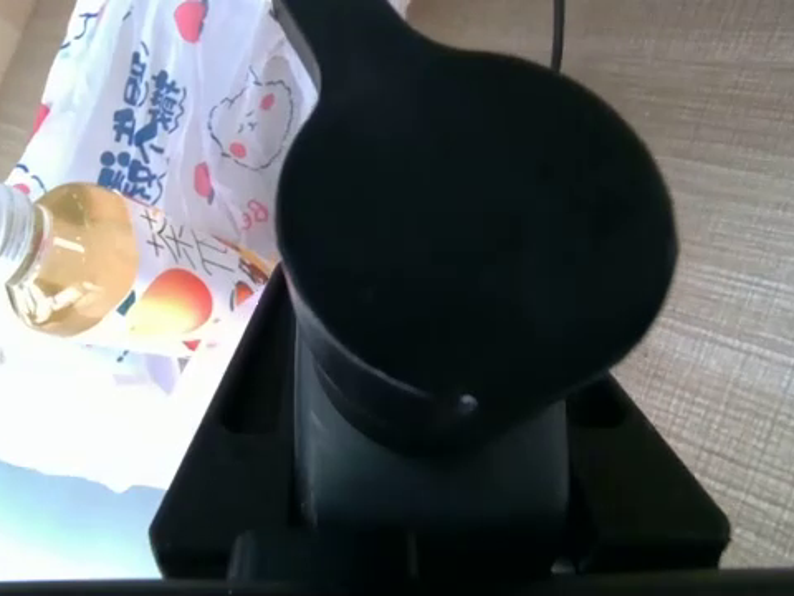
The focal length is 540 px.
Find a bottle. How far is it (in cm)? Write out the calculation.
Location: (121, 280)
Edge pixels: (63, 337), (119, 195)
Apparent size = sqrt((119 - 63)^2 + (337 - 195)^2) = 153 px
Physical size ≈ 6.7 cm
Distance from the camera = focal length * physical size / apparent size = 540 * 6.7 / 153 = 23.6 cm
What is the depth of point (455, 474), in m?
0.07
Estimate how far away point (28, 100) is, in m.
0.59
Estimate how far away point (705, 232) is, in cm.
22.5
